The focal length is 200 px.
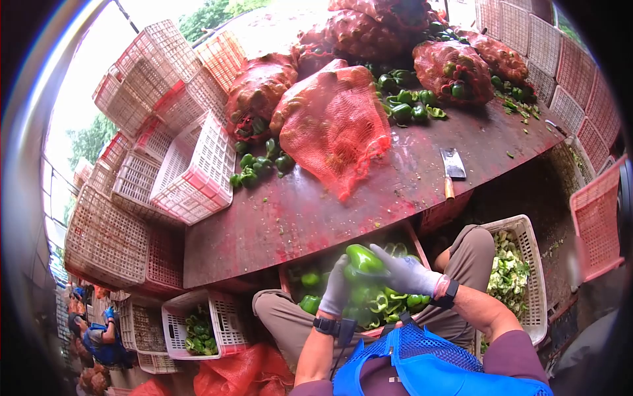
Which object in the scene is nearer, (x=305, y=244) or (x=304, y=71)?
(x=305, y=244)

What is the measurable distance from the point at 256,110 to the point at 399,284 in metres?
0.93

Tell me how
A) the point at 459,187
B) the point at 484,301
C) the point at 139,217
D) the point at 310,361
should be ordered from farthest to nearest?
the point at 139,217 > the point at 459,187 > the point at 310,361 > the point at 484,301

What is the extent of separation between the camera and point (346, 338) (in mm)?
386

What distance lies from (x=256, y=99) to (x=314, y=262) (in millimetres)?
775

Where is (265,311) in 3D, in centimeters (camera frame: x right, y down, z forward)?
(-16.6, 28.8, 51.8)

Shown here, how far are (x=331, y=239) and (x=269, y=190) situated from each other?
0.36 metres

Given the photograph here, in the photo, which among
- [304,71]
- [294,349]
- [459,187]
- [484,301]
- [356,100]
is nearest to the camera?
[484,301]

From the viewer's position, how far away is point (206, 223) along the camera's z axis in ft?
2.91

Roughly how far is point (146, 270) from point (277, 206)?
770 millimetres

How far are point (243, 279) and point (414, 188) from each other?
859mm

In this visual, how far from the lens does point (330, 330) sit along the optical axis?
398 millimetres

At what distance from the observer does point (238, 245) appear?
2.512 feet

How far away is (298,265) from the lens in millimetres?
770

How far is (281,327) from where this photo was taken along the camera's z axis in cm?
48.6

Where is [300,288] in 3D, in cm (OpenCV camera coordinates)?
(-8.8, 29.6, 74.4)

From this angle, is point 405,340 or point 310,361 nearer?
point 405,340

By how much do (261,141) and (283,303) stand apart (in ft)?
2.70

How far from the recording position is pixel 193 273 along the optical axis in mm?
780

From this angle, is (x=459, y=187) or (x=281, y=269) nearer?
(x=459, y=187)

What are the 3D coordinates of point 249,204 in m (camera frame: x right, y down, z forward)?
(-0.317, -0.032, 0.839)

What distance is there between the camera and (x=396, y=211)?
0.62 metres

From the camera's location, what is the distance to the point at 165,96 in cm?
73.5
